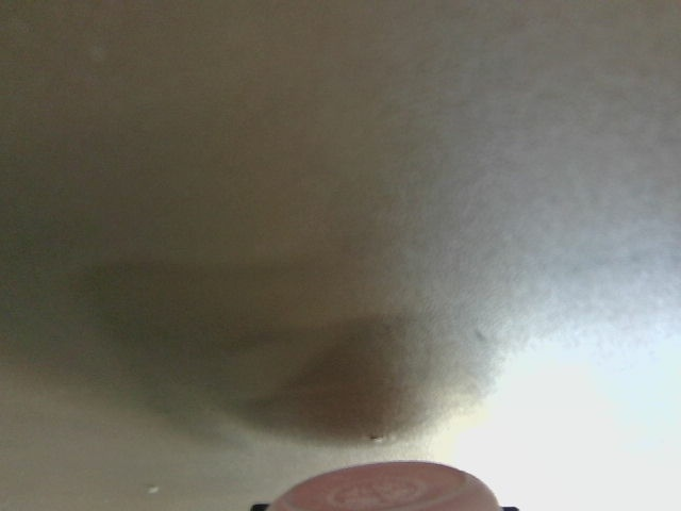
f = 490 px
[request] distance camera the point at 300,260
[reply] approx. 6.8 cm
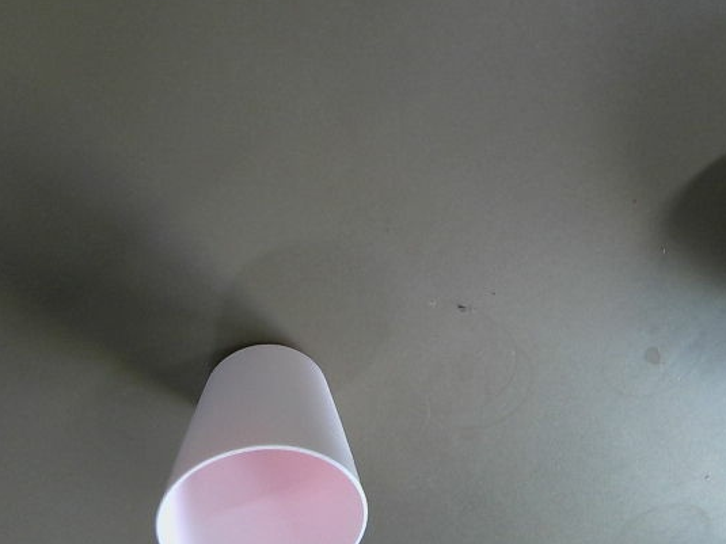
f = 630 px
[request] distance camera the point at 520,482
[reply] approx. 35.6 cm
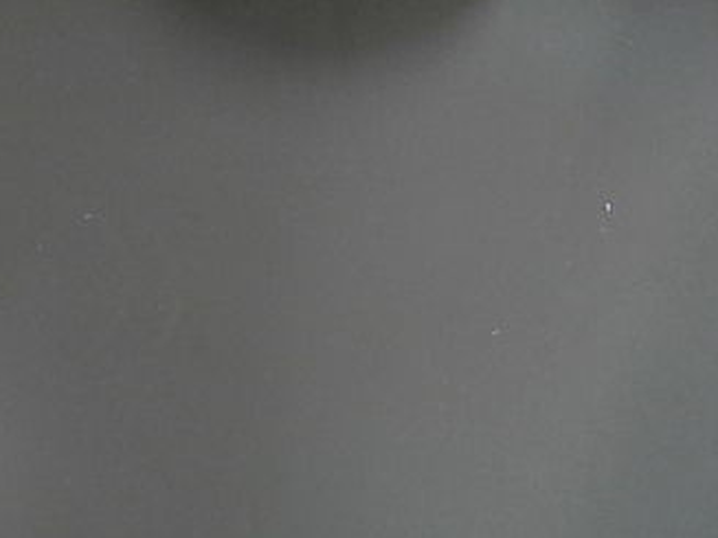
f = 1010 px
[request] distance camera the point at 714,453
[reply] approx. 34.0 cm
